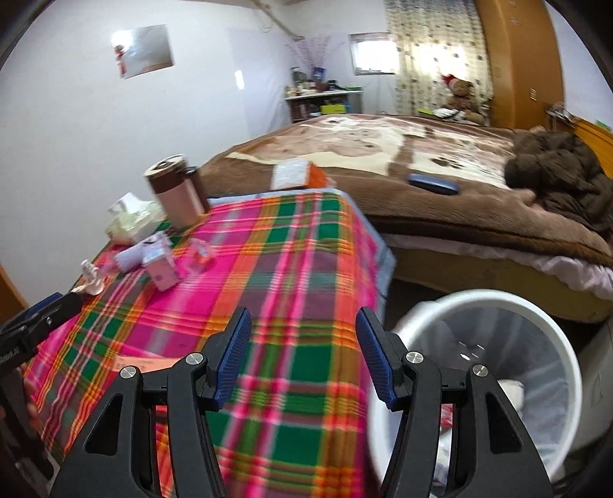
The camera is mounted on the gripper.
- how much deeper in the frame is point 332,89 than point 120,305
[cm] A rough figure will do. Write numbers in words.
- one hundred seventy-four centimetres
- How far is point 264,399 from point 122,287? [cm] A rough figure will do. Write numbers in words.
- thirty-one centimetres
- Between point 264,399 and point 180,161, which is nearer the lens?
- point 264,399
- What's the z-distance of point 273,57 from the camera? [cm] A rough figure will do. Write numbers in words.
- one hundred seventy-four centimetres
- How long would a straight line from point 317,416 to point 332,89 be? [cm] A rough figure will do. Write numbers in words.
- two hundred sixty-four centimetres
